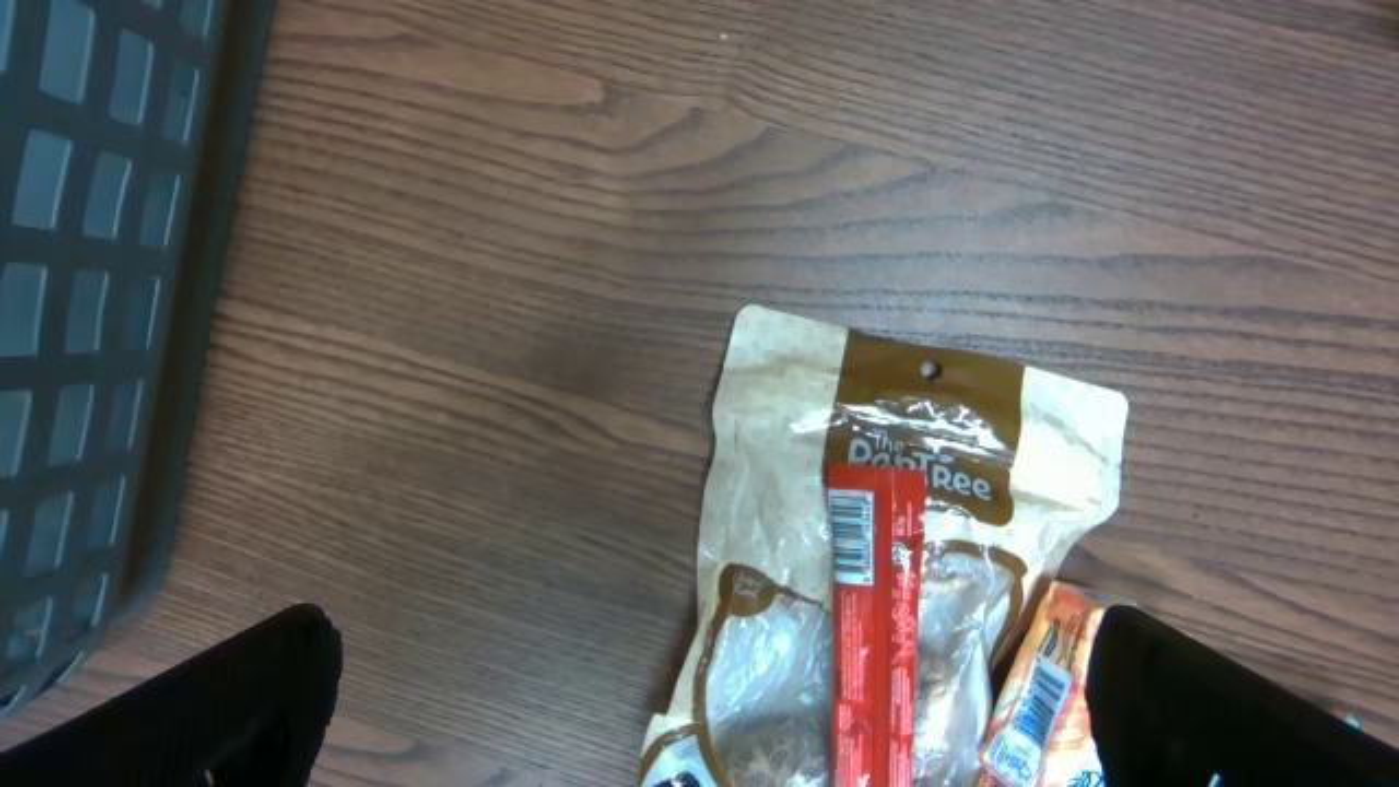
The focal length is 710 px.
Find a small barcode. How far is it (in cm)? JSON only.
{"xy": [847, 501], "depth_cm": 24.9}
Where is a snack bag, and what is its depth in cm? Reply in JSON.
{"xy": [833, 394], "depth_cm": 26.5}
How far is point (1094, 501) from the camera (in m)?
0.26
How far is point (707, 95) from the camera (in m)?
0.28
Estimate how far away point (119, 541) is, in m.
0.26
